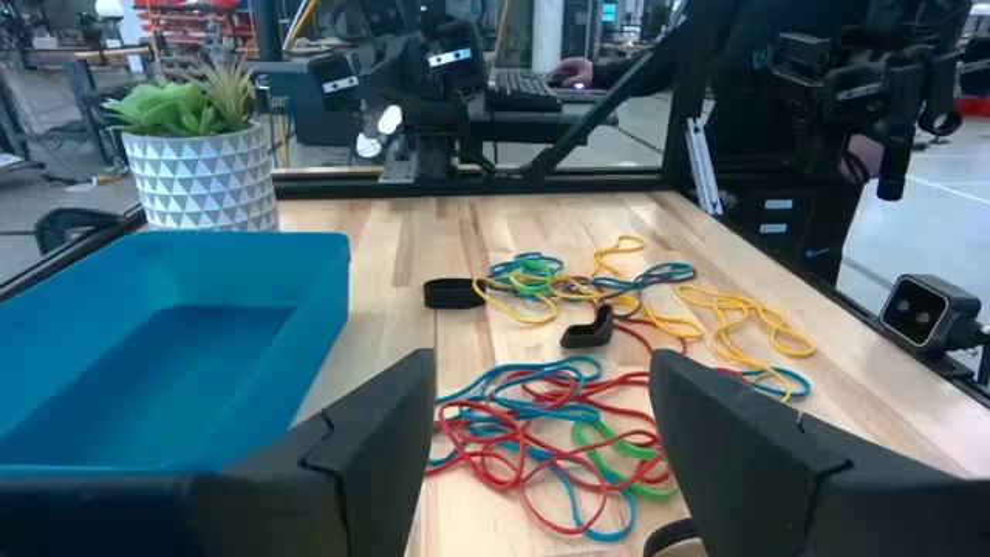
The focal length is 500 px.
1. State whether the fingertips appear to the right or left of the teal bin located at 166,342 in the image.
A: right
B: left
A
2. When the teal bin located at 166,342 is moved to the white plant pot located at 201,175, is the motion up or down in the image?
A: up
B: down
A
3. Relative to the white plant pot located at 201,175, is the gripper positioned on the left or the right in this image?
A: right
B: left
A
